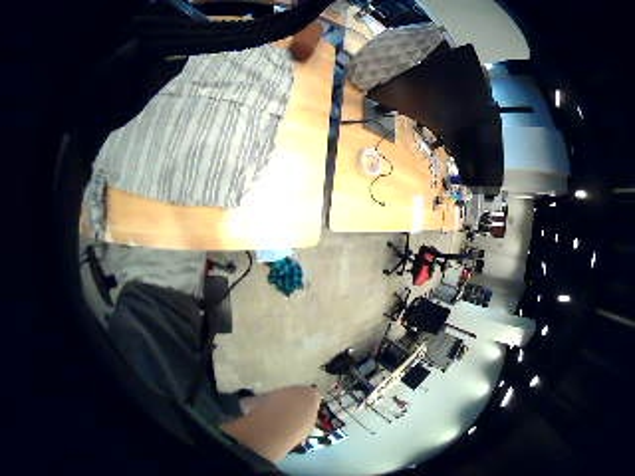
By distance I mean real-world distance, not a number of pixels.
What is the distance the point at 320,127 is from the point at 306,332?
1893 mm

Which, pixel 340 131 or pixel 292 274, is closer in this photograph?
pixel 340 131

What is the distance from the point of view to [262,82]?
313 mm

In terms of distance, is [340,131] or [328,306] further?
[328,306]

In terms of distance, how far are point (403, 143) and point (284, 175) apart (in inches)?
26.96

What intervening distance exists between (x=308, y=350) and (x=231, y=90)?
230.0 centimetres

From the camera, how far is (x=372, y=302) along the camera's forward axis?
76.95 inches

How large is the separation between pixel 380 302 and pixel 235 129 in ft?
8.395

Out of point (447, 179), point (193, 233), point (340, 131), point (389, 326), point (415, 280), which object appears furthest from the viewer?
point (389, 326)

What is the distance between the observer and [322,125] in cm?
42.9

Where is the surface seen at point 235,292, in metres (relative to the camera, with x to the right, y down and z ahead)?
(-0.741, 0.657, 1.133)

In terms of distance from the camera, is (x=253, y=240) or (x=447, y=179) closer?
(x=253, y=240)

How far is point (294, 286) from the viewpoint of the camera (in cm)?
122.8

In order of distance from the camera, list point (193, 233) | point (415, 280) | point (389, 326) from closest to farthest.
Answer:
point (193, 233), point (415, 280), point (389, 326)

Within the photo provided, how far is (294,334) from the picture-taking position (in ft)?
4.574

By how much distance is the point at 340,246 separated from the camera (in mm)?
1645

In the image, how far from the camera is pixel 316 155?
1.400 feet

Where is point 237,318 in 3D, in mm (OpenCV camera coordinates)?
(-762, 927, 1119)

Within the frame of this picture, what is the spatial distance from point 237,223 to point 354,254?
1590mm

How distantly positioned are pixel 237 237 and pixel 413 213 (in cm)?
85.4

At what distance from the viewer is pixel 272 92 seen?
33.1cm

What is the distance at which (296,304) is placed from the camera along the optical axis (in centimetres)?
141.0

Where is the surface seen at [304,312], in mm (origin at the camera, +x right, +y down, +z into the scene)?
(-170, 1012, 1451)
